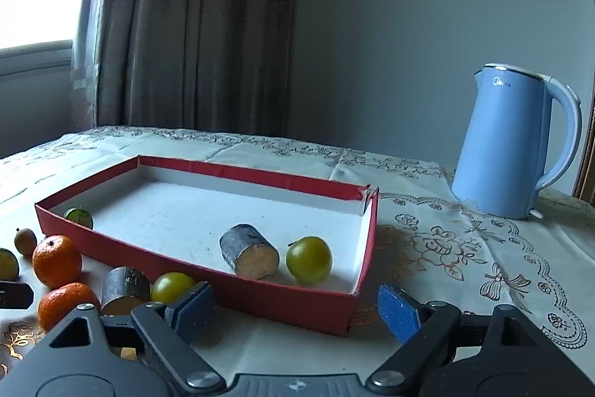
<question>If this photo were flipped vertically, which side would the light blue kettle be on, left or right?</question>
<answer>right</answer>
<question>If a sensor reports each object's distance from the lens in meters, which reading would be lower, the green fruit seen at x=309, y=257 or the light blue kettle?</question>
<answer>the green fruit</answer>
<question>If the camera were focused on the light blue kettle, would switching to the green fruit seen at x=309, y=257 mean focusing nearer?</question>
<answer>yes</answer>
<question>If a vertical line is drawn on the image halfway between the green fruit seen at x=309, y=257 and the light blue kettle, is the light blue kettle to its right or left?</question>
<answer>right</answer>
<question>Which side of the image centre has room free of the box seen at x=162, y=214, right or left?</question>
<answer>right</answer>
